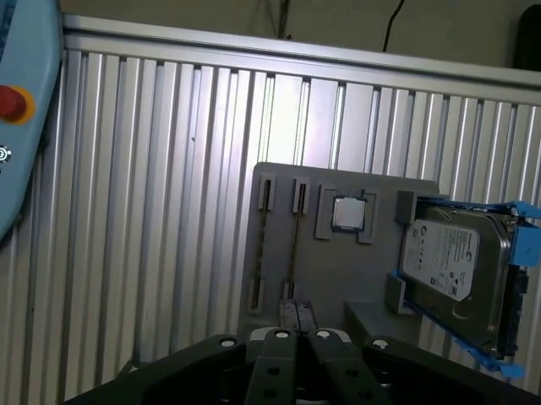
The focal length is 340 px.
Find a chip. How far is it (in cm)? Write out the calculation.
Location: (347, 213)
Edge pixels: (347, 231), (350, 197)
Size in pixels = √((350 - 347)² + (231 - 197)²) = 34 px
Actual size ≈ 3.6 cm
Depth = focal length × actual size / size in pixels = 340 × 3.6 / 34 = 36.0 cm
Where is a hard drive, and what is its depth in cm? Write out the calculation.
Location: (452, 262)
Edge pixels: (454, 334), (473, 210)
Size in pixels = √((473 - 454)² + (334 - 210)²) = 125 px
Actual size ≈ 10.1 cm
Depth = focal length × actual size / size in pixels = 340 × 10.1 / 125 = 27.5 cm
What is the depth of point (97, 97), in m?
0.355
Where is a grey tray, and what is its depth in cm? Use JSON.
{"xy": [338, 269], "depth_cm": 36.8}
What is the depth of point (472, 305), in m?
0.249
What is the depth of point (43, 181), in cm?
35.9
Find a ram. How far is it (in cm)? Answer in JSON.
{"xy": [292, 245], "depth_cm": 36.3}
